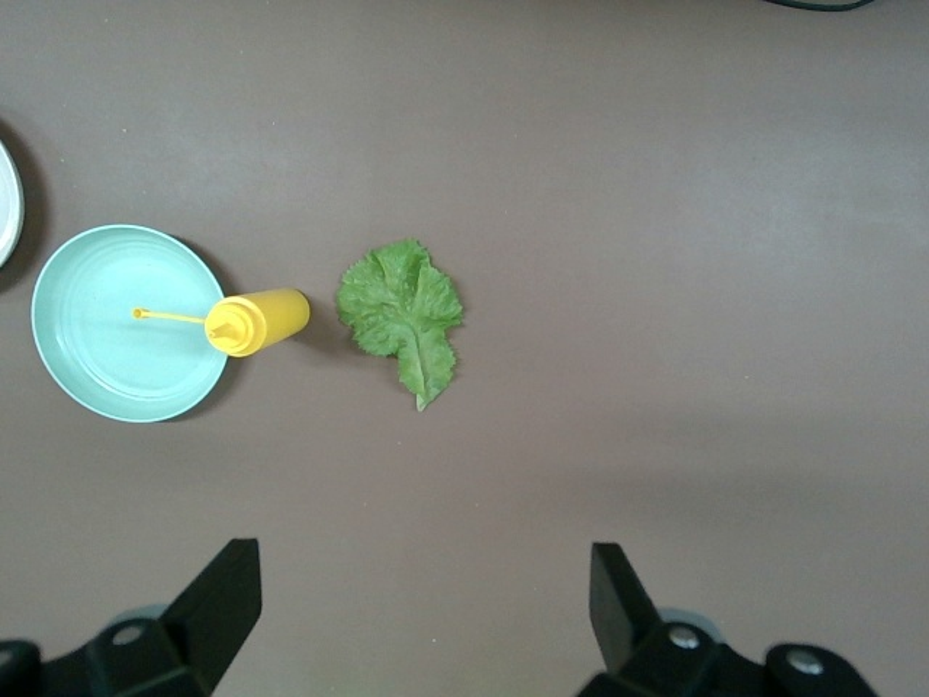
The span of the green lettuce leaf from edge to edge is 0.14 meters.
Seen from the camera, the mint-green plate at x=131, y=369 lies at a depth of 0.58 meters.
